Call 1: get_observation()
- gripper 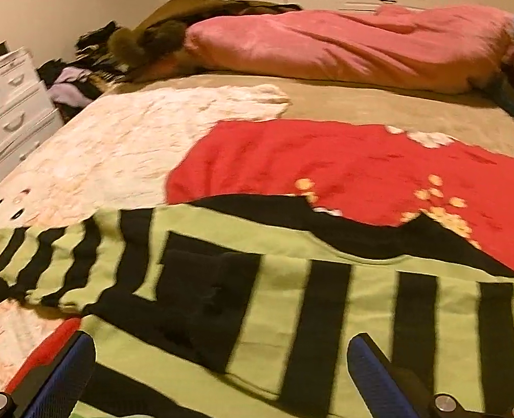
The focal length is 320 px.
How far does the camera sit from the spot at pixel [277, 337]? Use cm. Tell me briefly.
23.5 centimeters, roughly.
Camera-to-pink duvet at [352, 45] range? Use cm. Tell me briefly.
Approximately 64.2 centimeters.
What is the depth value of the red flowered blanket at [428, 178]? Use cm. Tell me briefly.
It's 37.0 centimeters away.
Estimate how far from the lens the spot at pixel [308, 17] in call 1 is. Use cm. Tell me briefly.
Around 75.2 centimeters.
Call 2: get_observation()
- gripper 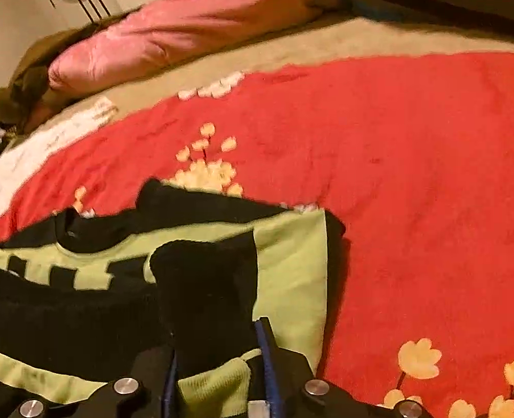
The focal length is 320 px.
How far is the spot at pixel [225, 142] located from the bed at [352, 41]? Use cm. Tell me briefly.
33.3 centimeters or so.
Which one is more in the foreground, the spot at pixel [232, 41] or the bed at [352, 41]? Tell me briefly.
The bed at [352, 41] is in front.
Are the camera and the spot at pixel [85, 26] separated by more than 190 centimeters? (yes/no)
no
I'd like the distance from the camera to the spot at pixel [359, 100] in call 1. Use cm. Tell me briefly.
I'd estimate 61.6 centimeters.
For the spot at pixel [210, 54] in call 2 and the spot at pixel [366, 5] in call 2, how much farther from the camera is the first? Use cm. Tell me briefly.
Just about 10.8 centimeters.
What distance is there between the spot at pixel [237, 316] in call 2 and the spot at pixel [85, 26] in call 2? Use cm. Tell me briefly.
Estimated: 113.8 centimeters.
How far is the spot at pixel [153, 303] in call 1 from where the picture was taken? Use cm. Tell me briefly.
Roughly 27.4 centimeters from the viewpoint.
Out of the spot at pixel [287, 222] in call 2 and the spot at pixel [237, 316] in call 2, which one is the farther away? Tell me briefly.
The spot at pixel [287, 222] in call 2, it's more distant.
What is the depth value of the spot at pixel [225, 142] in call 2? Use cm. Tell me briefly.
Looks like 30.5 centimeters.
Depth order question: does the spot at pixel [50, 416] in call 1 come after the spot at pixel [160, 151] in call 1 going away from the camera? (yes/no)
no
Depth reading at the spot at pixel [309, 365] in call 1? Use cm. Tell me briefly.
21.9 centimeters or so.
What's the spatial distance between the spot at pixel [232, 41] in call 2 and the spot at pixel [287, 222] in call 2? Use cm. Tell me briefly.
That's roughly 55.5 centimeters.
